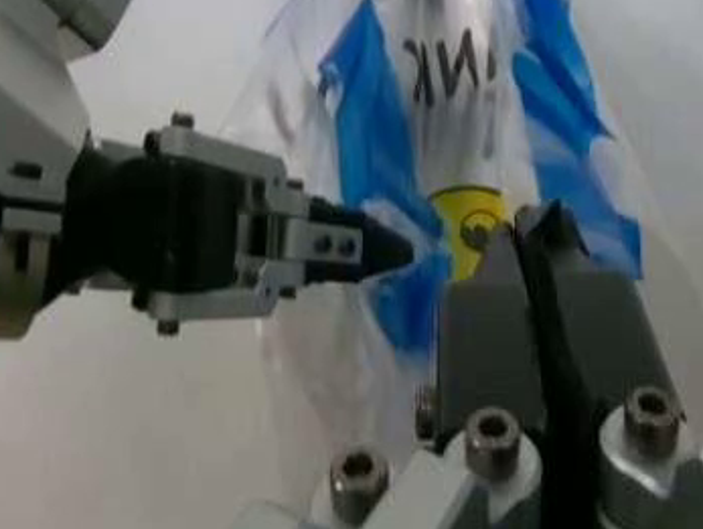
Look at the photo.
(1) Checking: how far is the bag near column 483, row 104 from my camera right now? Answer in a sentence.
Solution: From where the picture was taken, the bag near column 483, row 104 is about 35.4 cm away.
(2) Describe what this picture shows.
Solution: Two robot grippers are close to a clear plastic bag with blue and yellow markings, against a pale background.
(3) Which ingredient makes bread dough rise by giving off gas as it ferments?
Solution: Yeast
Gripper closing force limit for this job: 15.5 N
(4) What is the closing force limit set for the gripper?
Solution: 15.5 N
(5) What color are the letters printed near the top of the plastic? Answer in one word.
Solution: Black
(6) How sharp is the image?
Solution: Somewhat blurry and low resolution
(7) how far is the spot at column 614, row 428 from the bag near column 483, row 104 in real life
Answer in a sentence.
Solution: Taking depth into account, the bag near column 483, row 104 and the spot at column 614, row 428 are 28.1 cm apart.
